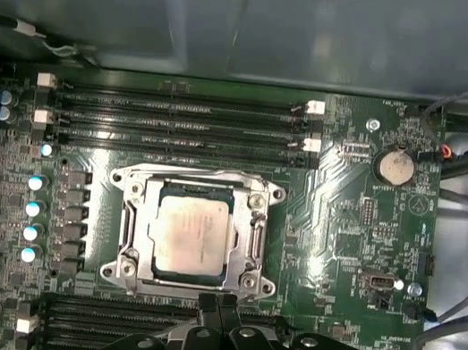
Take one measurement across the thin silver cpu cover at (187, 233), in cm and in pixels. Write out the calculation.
True size ≈ 8.3 cm
Opposite edges: (120, 227), (264, 240)
Size in the image = √((264 − 120)² + (240 − 227)²) = 145 px
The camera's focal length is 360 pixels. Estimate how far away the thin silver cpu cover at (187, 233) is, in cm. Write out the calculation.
Distance = focal length × true size / size in the image = 360 × 8.3 / 145 = 20.6 cm
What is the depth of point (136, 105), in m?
0.206
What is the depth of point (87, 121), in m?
0.205
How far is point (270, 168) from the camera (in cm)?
20.8
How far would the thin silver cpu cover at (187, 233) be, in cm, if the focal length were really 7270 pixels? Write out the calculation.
Distance = focal length × true size / size in the image = 7270 × 8.3 / 145 = 416.1 cm
